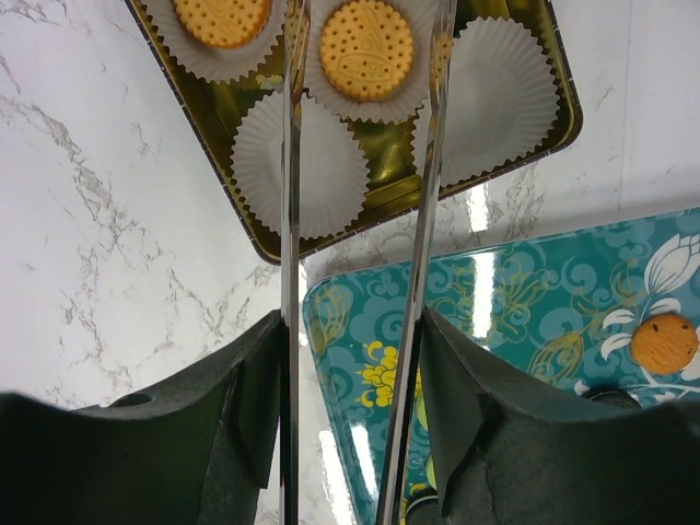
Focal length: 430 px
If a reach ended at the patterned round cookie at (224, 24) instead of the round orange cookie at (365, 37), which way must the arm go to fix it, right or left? Right
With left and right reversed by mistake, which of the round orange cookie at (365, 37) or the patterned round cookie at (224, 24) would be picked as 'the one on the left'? The round orange cookie
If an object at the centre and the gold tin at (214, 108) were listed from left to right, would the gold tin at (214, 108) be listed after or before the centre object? Before
